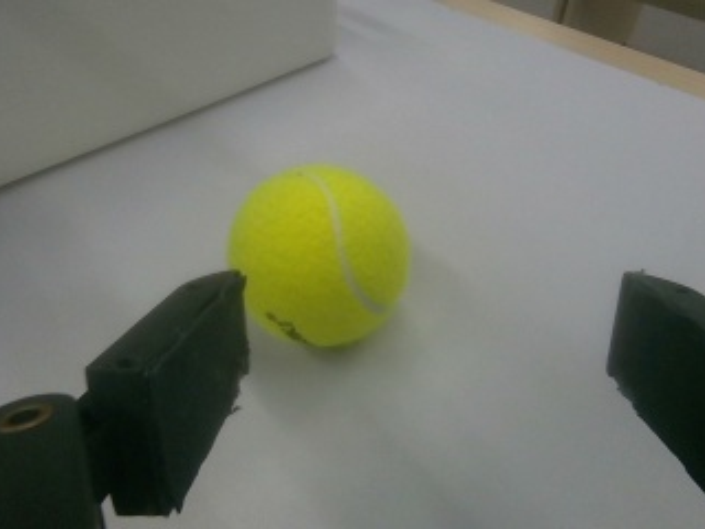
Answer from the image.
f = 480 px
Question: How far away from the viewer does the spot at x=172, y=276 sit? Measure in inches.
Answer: 8.8 inches

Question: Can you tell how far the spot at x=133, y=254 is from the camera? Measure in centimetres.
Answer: 23.4 centimetres

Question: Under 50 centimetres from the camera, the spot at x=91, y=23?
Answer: Yes

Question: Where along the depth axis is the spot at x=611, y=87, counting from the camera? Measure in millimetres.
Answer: 337 millimetres

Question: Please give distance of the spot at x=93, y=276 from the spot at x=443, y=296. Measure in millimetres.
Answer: 159 millimetres

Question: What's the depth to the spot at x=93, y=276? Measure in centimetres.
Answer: 22.6 centimetres

